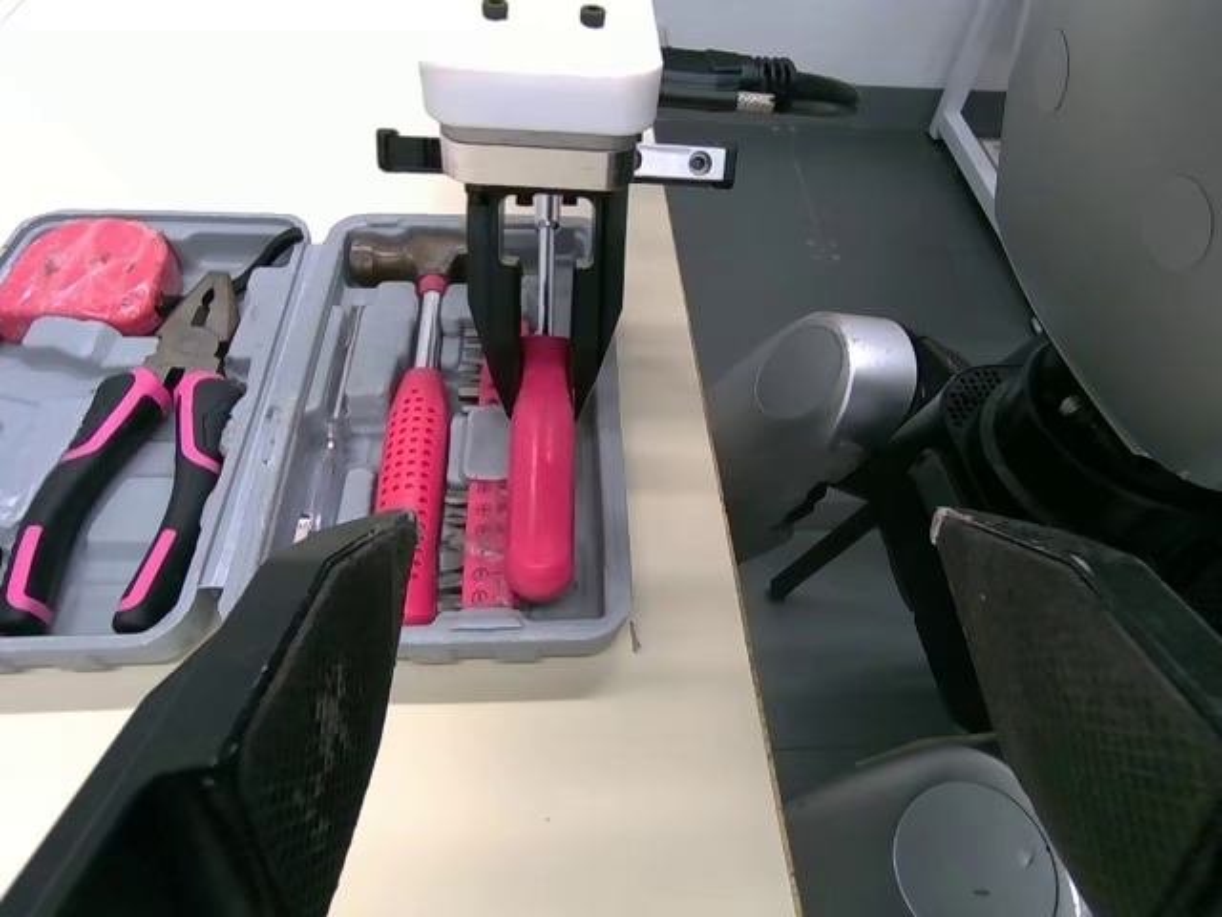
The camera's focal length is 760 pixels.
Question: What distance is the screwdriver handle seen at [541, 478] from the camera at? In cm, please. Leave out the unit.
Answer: 22.7

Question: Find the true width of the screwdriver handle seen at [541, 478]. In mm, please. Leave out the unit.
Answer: 20

